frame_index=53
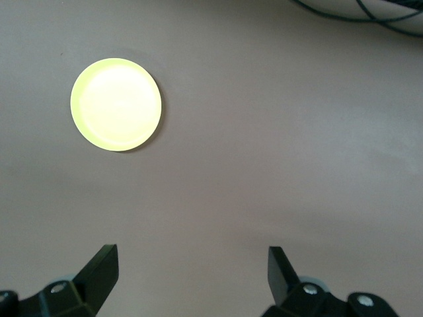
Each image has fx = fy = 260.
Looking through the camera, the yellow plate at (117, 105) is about 52.8 cm away.
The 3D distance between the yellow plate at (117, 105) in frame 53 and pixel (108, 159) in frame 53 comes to 11.7 cm.
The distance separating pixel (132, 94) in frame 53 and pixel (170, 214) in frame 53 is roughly 26.5 cm.
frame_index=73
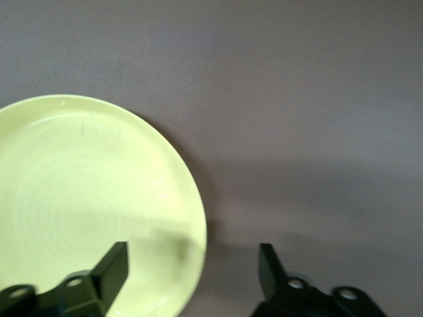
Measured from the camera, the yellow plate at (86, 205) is 18.8 cm away.
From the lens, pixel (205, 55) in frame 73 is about 17.9 cm away.
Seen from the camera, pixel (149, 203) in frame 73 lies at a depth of 18.6 cm.
